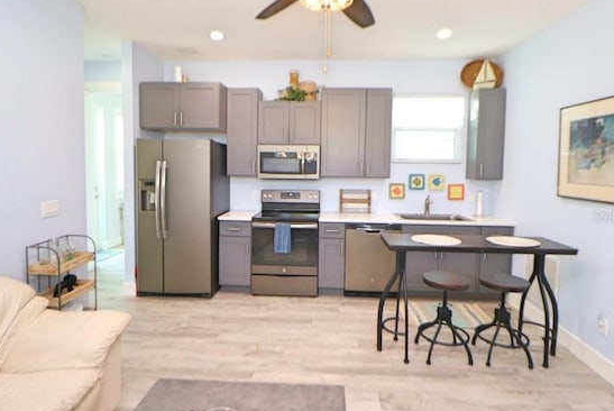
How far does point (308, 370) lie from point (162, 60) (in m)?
3.99

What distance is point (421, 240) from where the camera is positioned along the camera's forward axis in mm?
3083

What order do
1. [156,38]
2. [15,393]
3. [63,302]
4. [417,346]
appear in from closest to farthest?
1. [15,393]
2. [63,302]
3. [417,346]
4. [156,38]

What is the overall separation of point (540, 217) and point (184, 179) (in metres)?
3.47

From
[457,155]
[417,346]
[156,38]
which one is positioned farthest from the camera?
[457,155]

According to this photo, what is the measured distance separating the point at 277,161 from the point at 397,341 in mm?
2371

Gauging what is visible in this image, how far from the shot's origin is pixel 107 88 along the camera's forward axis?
5.46m

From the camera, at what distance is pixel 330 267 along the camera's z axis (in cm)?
446

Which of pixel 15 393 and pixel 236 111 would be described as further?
pixel 236 111

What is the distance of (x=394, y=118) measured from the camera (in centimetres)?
498

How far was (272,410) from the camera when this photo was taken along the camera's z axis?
1.68m

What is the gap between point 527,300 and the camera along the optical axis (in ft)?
13.3

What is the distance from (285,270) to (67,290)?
85.4 inches

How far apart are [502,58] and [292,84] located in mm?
2361

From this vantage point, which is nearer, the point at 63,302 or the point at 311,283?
the point at 63,302

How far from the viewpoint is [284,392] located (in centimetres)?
182

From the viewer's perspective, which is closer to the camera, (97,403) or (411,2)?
(97,403)

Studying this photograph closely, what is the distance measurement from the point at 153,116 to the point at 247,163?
1150mm

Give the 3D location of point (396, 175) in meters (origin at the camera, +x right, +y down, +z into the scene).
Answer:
(1.09, -0.36, 4.98)

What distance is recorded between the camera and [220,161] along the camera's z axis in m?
4.68

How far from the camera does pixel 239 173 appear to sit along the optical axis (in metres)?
4.74

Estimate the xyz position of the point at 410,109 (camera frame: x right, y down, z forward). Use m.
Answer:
(1.24, -1.15, 4.96)

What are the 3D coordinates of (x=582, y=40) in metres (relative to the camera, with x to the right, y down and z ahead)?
(2.13, -1.27, 3.23)
